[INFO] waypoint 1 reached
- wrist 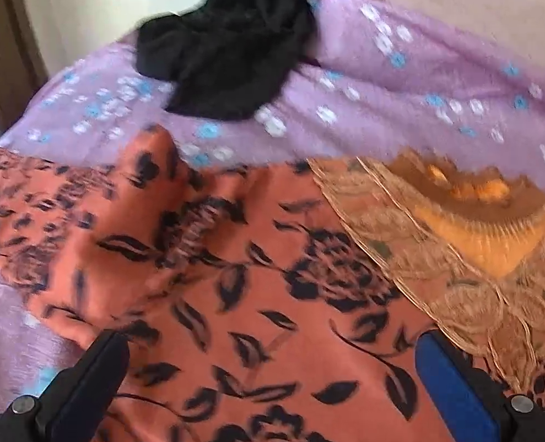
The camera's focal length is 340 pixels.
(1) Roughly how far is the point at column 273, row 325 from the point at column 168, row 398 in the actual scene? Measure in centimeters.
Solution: 7.0 cm
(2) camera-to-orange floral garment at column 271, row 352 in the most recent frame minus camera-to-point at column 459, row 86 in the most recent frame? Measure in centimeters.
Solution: -22.4 cm
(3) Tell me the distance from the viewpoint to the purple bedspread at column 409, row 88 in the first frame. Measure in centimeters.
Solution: 40.5 cm
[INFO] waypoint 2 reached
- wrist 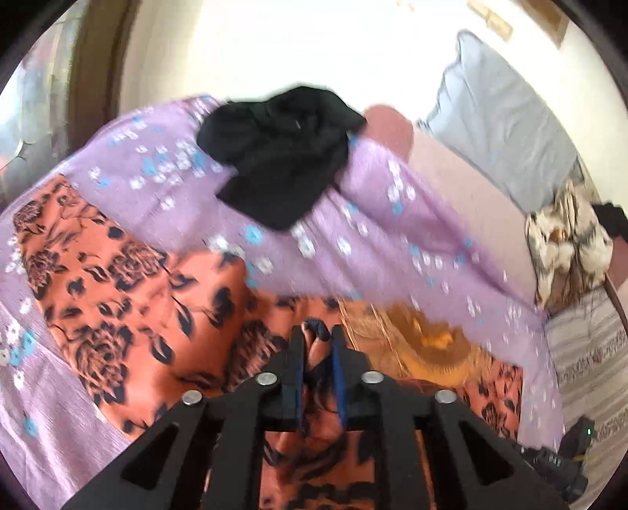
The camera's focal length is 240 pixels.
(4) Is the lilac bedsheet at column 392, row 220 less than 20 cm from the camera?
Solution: no
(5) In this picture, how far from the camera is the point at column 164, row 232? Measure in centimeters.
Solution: 21.7 cm
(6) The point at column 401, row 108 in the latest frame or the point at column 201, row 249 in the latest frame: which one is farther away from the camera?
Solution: the point at column 401, row 108 in the latest frame
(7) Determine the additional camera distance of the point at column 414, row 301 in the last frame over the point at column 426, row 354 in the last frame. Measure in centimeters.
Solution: 5.8 cm
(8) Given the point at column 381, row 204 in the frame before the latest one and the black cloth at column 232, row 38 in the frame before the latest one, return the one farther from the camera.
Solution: the black cloth at column 232, row 38 in the frame before the latest one
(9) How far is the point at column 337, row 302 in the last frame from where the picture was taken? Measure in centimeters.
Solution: 23.4 cm
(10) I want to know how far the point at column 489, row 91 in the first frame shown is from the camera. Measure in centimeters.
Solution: 38.8 cm
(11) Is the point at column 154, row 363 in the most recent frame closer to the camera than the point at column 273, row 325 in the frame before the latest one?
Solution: yes
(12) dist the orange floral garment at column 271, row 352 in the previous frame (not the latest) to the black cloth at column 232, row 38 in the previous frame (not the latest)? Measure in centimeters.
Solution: 37.7 cm
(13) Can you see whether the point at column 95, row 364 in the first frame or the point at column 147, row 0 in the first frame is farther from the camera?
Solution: the point at column 147, row 0 in the first frame
